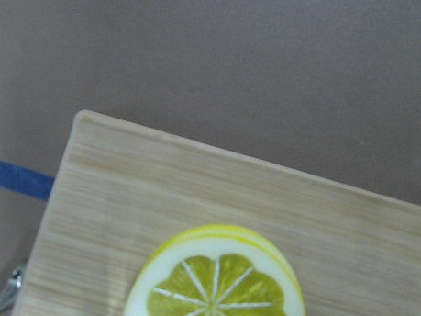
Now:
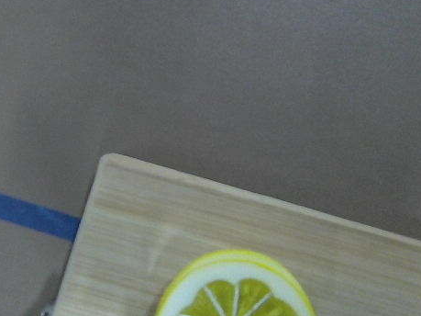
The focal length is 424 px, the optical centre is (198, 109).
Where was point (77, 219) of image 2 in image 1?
[52, 178]
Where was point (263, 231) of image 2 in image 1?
[241, 189]
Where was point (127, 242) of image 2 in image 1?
[101, 199]
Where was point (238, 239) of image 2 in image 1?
[215, 196]
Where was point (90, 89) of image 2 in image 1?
[66, 46]
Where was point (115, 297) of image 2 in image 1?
[89, 254]
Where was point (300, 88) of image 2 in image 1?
[282, 47]
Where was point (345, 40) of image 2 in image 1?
out of view
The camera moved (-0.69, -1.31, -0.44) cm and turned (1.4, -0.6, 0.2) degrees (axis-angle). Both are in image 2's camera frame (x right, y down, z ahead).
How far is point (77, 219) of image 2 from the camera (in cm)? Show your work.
In image 1: (52, 178)
Lens distortion: small
With the camera's turn undone = (52, 178) rotated by (-1.4, 0.6, -0.2) degrees = (57, 189)
Shift in y = 189 − 219 = -30 px
Pixels from centre = 189 − 109 = 80 px
Depth = (focal length × move down − pixels from centre × move ahead) / shift = (424 × (-1.31) − 80 × (-0.44)) / (-30) = (-555.44 − (-35.2)) / (-30) = -520.24 / (-30) = 17.3 cm
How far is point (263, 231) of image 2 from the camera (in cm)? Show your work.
In image 1: (241, 189)
Lens distortion: small
With the camera's turn undone = (241, 189) rotated by (-1.4, 0.6, -0.2) degrees = (246, 200)
Shift in y = 200 − 231 = -31 px
Pixels from centre = 200 − 109 = 91 px
Depth = (focal length × move down − pixels from centre × move ahead) / shift = (424 × (-1.31) − 91 × (-0.44)) / (-31) = (-555.44 − (-40.04)) / (-31) = -515.4 / (-31) = 16.6 cm
